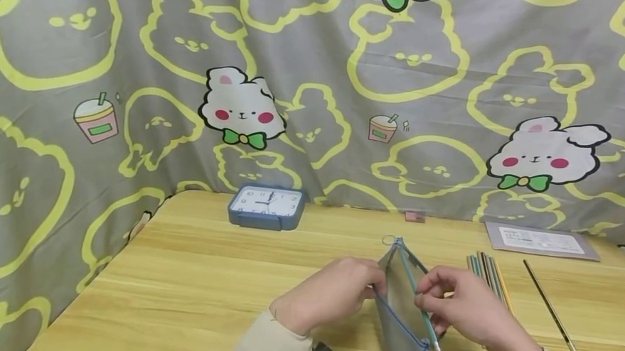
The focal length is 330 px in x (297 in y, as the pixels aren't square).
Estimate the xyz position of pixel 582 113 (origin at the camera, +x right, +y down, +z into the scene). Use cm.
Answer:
(48.2, -12.1, 52.1)

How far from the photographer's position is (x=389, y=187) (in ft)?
2.330

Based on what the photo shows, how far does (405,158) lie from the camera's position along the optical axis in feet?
2.138

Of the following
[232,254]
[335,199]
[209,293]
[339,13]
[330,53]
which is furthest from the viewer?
[335,199]

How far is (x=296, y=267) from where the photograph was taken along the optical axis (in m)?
0.639

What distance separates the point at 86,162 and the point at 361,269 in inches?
18.22

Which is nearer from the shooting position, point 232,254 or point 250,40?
point 250,40

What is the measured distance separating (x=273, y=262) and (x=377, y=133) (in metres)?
0.333

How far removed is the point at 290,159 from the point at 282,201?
0.105 metres

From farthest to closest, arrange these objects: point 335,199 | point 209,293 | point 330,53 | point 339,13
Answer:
point 335,199 → point 209,293 → point 330,53 → point 339,13

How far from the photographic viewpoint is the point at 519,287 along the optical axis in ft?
1.901

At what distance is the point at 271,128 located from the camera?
2.210 ft

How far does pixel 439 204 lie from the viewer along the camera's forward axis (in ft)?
2.345

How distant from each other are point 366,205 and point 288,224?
7.32 inches

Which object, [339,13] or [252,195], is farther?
[252,195]

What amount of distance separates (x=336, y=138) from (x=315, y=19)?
24.6cm

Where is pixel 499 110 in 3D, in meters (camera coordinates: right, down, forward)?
(0.337, -0.128, 0.547)

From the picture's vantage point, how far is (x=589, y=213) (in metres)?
0.625

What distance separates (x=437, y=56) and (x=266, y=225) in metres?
0.490

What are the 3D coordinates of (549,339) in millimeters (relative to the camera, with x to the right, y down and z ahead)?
(377, 291, 507)

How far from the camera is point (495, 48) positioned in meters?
0.485

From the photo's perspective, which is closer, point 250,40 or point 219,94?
point 250,40

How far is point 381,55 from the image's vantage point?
53.0 cm
